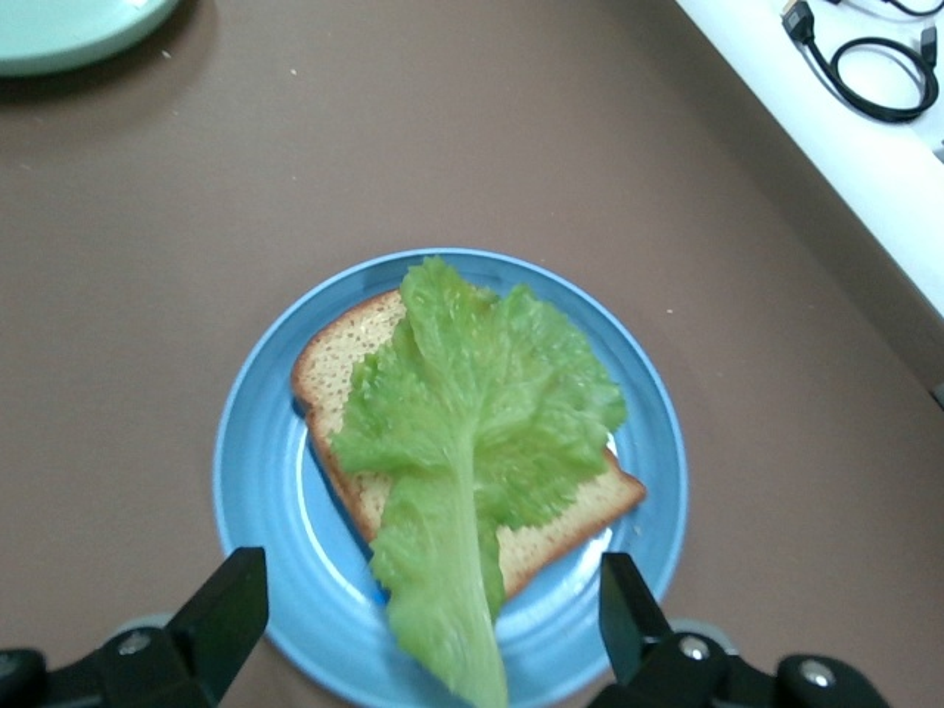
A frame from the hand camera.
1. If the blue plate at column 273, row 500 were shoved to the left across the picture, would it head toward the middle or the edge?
the edge
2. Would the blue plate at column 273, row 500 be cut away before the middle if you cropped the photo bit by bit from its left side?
yes
